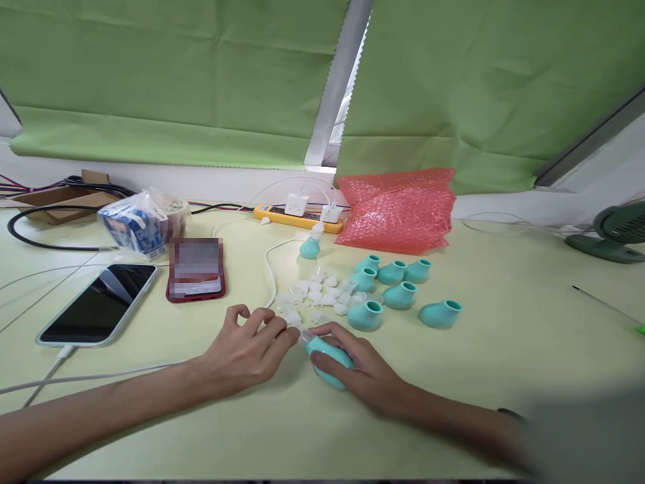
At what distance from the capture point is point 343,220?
1.743 feet

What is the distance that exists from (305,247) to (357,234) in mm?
131

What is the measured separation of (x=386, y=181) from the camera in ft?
1.802

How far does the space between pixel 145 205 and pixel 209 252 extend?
0.459 ft

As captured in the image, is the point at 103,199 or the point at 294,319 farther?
the point at 103,199

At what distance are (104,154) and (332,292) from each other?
2.133ft

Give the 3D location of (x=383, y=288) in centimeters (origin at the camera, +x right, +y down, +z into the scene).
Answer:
(9.5, 10.1, 38.5)

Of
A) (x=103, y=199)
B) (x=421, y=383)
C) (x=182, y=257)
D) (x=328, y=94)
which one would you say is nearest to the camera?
(x=421, y=383)

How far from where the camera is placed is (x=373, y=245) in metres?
0.487

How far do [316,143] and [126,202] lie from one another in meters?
0.480

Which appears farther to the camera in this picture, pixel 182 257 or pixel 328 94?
pixel 328 94

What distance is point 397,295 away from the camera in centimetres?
33.9

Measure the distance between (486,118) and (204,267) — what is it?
78.2cm

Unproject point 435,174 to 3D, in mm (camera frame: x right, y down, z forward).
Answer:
(236, -195, 540)

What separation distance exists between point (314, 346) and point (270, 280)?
14.2 cm

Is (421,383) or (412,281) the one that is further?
(412,281)

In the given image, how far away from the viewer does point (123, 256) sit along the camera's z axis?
28.6 centimetres

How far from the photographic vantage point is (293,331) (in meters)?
0.193

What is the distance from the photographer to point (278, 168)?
1.738 ft

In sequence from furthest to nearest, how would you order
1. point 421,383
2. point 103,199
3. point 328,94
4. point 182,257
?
point 328,94 → point 103,199 → point 182,257 → point 421,383

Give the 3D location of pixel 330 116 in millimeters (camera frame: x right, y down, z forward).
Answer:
(16, -390, 526)

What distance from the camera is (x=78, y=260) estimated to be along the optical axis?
0.867ft

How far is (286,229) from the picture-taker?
19.55 inches
